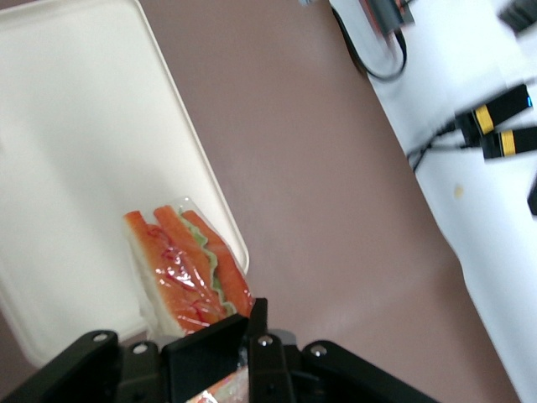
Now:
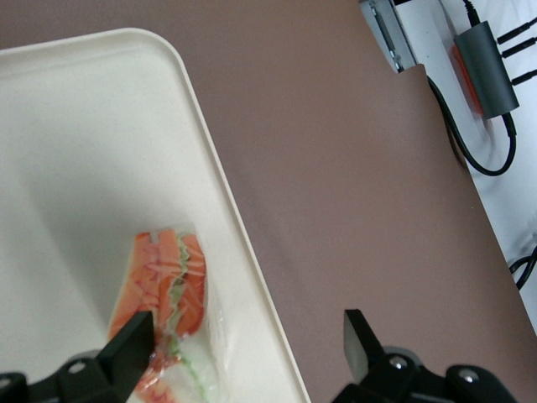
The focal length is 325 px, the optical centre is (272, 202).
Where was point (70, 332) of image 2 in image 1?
[83, 178]
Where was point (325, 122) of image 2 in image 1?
[247, 45]
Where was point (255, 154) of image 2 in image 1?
[196, 68]
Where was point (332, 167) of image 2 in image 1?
[253, 77]
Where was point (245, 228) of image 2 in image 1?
[190, 118]
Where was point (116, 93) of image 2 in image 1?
[100, 30]
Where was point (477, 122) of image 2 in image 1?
[380, 42]
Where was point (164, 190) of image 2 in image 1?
[135, 93]
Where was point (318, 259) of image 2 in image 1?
[244, 140]
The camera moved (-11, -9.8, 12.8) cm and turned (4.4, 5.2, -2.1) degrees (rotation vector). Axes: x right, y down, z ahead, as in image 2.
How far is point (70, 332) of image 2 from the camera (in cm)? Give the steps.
In image 1: (83, 178)
Lens distortion: small
Without the rotation = (83, 178) rotated by (-4.4, -5.2, 2.1) degrees = (43, 194)
Disparity in y = 194 - 332 = -138 px
Pixels from centre = 194 - 202 = -8 px
Depth = (focal length * move down - pixels from centre * move ahead) / disparity = (325 * (-9.8) - (-8) * 12.8) / (-138) = (-3185 - (-102.4)) / (-138) = -3082.6 / (-138) = 22.3 cm
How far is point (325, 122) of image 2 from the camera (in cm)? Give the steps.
In image 1: (247, 45)
Lens distortion: small
Without the rotation = (247, 45) rotated by (-4.4, -5.2, 2.1) degrees = (224, 72)
Disparity in x = 224 - 325 = -101 px
Pixels from centre = 224 - 272 = -48 px
Depth = (focal length * move right - pixels from centre * move ahead) / disparity = (325 * (-11) - (-48) * 12.8) / (-101) = (-3575 - (-614.4)) / (-101) = -2960.6 / (-101) = 29.3 cm
